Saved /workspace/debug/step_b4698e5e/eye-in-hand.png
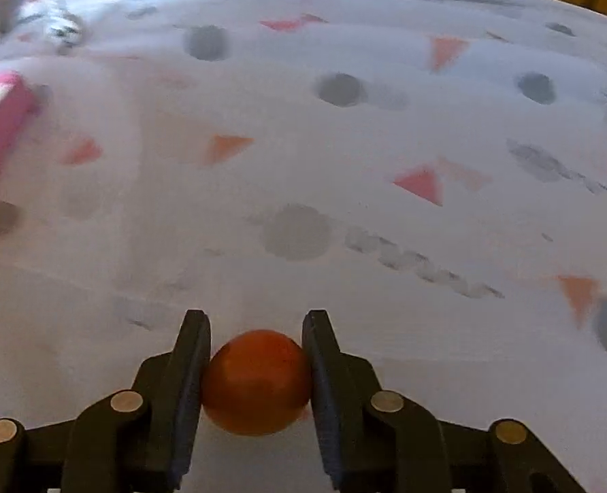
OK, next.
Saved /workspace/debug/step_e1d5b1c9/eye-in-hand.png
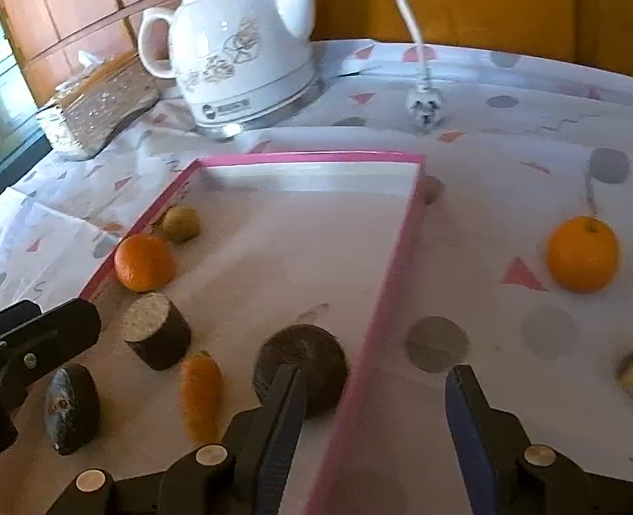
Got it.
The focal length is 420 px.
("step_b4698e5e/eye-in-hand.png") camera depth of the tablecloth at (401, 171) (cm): 20.4
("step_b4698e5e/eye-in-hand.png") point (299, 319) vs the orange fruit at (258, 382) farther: point (299, 319)
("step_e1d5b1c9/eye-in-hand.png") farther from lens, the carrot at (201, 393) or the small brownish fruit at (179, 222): small brownish fruit
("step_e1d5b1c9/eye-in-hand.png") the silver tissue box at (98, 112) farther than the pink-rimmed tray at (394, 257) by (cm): 33.0
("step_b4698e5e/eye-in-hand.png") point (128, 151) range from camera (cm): 20.9
